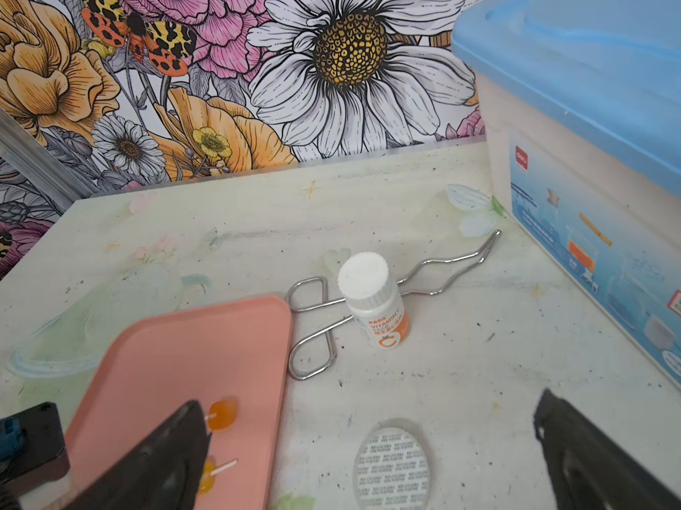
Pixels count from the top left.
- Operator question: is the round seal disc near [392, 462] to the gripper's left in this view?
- No
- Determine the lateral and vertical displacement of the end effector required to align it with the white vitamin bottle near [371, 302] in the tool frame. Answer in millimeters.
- Left: 4 millimeters / down: 79 millimeters
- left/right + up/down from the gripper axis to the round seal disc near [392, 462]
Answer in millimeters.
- Right: 11 millimeters / down: 173 millimeters
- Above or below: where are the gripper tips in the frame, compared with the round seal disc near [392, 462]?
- Above
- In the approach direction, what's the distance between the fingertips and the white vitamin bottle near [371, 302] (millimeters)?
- 141 millimeters
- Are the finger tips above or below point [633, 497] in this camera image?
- Above
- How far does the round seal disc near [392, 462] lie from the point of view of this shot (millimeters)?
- 251 millimeters
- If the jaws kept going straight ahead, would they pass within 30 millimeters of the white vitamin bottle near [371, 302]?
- No
